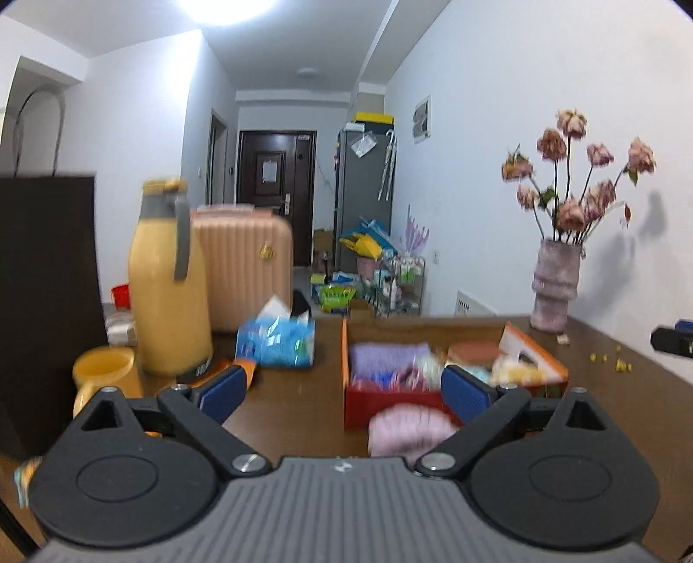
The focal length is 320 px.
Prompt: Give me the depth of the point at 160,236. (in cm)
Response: Roughly 41.9 cm from the viewpoint.

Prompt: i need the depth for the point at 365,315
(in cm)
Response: The camera is 233.3 cm from the point at 365,315.

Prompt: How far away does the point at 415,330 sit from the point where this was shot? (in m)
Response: It's roughly 0.576 m from the lens.

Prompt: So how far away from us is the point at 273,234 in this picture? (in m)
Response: 0.595 m or so.

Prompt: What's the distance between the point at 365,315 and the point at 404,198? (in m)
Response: Roughly 1.156 m in a straight line.

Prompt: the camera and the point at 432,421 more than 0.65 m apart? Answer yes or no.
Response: No

